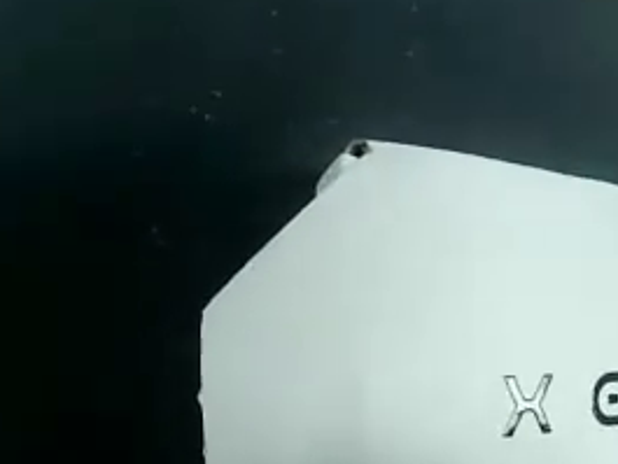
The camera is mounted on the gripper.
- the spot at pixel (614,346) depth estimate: 12.1 cm
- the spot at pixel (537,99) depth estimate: 16.8 cm
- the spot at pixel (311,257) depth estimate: 11.7 cm
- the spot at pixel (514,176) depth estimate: 12.4 cm
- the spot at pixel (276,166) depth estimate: 15.2 cm
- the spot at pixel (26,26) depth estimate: 14.5 cm
